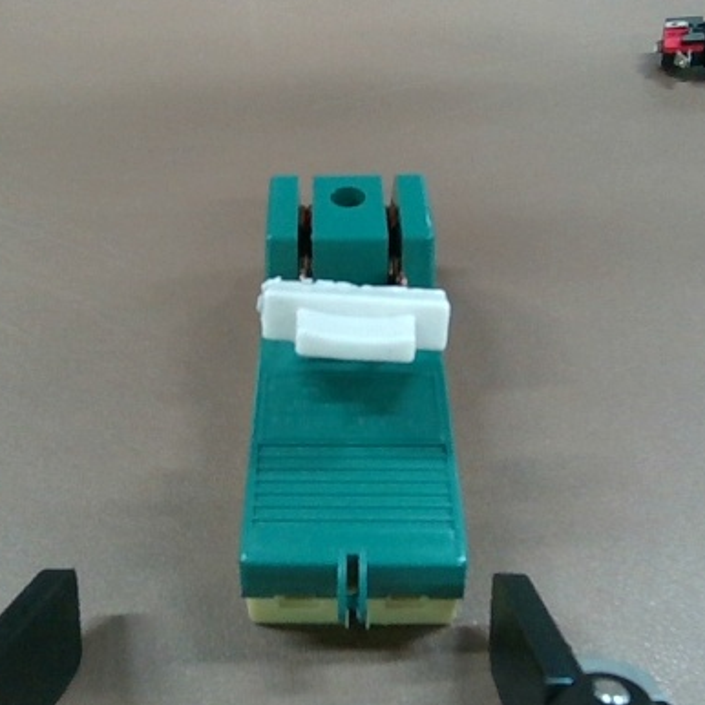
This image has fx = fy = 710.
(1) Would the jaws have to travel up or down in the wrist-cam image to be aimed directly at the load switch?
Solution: Up.
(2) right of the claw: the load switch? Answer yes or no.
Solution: Yes.
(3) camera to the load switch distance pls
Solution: 5.8 inches.
